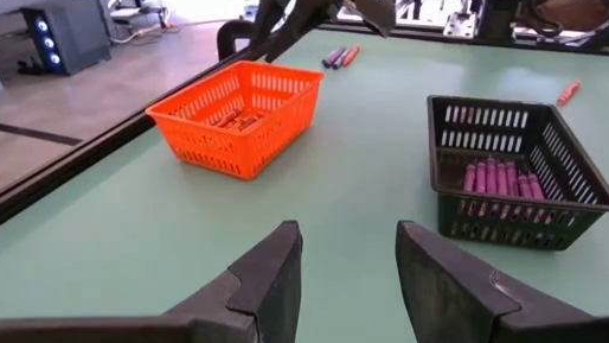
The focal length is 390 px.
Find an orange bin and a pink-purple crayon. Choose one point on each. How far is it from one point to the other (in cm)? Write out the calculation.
Orange bin: pixel (268, 91), depth ≈ 46.0 cm
Pink-purple crayon: pixel (481, 164), depth ≈ 36.9 cm
Gap across the image ≈ 23.4 cm
Depth gap = 46.0 − 36.9 = 9.1 cm
Distance = √(gap across the image² + depth gap²) = √(23.4² + 9.1²) = 25.1 cm
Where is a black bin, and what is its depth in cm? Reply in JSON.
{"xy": [515, 132], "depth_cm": 37.6}
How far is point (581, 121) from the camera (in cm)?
46.0
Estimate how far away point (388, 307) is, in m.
0.25
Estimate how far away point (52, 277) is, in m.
0.28
